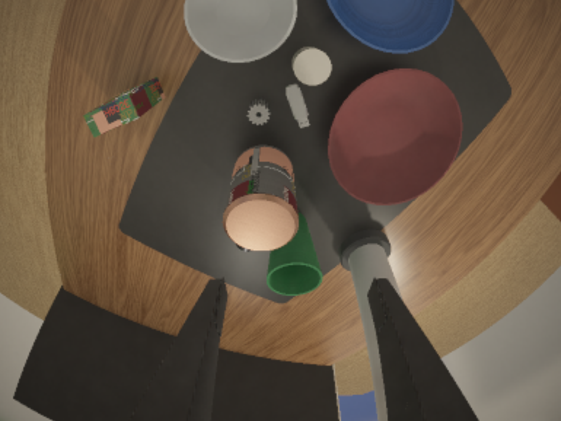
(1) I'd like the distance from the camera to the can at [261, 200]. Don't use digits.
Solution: Twenty-three centimetres
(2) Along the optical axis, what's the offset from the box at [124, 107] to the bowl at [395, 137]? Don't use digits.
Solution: Ten centimetres
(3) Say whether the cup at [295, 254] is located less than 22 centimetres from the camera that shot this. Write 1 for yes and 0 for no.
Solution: 0
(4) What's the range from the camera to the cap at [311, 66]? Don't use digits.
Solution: Twenty-three centimetres
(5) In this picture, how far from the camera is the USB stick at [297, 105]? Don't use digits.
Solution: Twenty-eight centimetres
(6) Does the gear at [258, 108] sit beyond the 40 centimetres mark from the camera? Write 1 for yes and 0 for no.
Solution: 0
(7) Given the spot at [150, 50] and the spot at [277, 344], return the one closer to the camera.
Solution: The spot at [150, 50]
